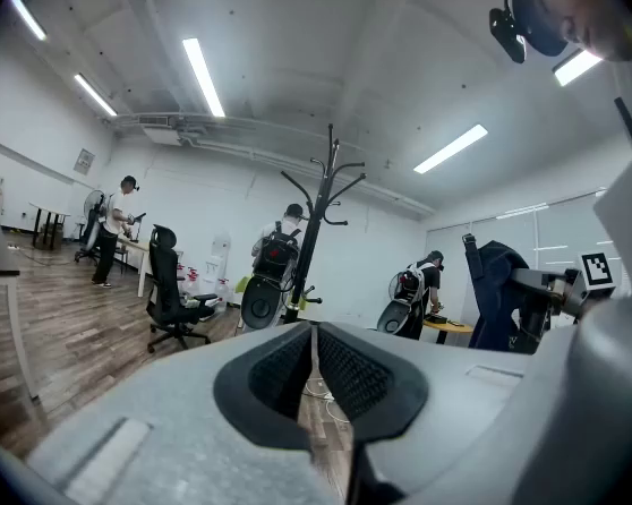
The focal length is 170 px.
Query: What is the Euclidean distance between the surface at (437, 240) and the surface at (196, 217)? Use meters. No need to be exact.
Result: The distance of the surface at (437, 240) from the surface at (196, 217) is about 4.96m.
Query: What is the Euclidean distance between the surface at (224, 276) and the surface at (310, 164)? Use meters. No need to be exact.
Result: The distance of the surface at (224, 276) from the surface at (310, 164) is about 2.60m.
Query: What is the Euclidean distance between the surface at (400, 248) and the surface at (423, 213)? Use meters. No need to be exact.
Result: The distance of the surface at (400, 248) from the surface at (423, 213) is about 1.00m.
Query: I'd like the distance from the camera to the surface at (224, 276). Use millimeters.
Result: In this image, the depth of the surface at (224, 276) is roughly 2978mm.
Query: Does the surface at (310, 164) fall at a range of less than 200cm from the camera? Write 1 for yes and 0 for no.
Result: 0
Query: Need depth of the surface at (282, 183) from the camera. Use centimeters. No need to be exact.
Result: The surface at (282, 183) appears at a camera distance of 326cm.
